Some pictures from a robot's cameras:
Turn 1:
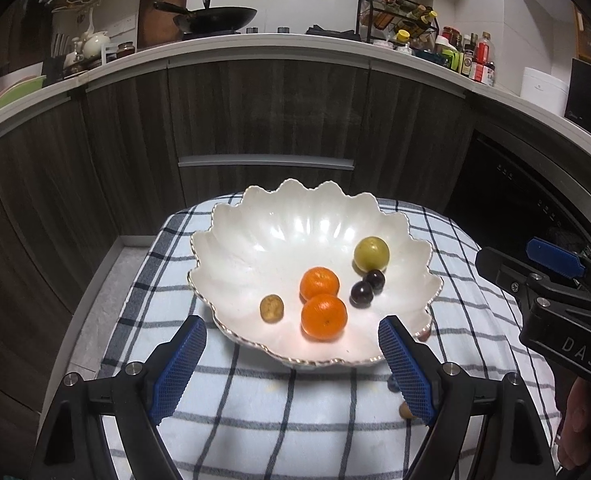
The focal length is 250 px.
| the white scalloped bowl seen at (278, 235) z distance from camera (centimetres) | 36.0 |
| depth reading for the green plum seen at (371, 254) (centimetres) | 29.6 |
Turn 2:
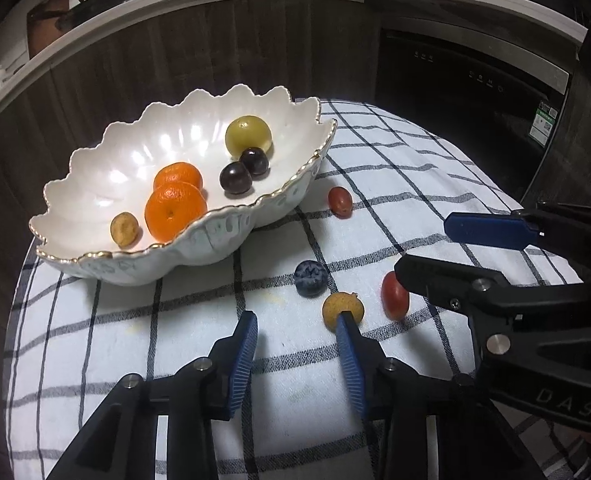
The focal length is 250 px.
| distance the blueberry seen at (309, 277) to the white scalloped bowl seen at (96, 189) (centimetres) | 24.9 |
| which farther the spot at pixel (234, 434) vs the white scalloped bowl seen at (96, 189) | white scalloped bowl seen at (96, 189) |
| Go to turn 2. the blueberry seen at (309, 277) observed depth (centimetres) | 14.7 |
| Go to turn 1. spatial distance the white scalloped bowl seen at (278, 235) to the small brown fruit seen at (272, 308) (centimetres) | 13.8 |
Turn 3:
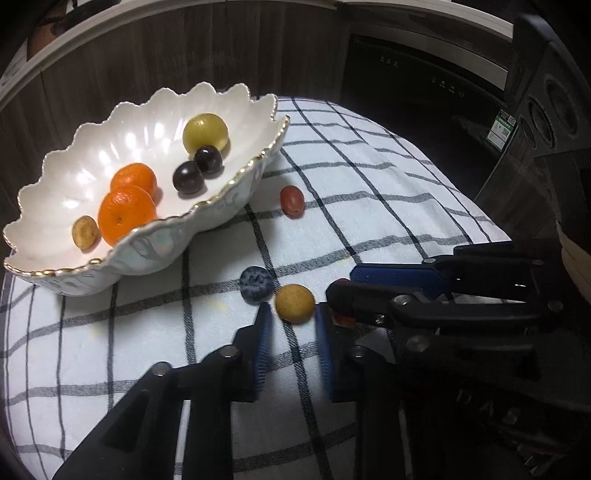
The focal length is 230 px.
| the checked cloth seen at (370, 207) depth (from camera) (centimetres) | 18.6 |
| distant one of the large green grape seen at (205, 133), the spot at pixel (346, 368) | large green grape seen at (205, 133) |
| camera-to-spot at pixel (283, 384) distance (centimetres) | 10.6 |
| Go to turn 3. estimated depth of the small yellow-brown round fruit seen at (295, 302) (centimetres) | 11.9 |
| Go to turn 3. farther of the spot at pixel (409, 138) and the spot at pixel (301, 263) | spot at pixel (409, 138) |
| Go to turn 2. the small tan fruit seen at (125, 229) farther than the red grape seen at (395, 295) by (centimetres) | 2.9 |
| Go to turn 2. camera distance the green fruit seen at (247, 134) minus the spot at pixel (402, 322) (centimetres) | 8.4 |
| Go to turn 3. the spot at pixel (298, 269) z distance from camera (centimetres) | 14.9 |
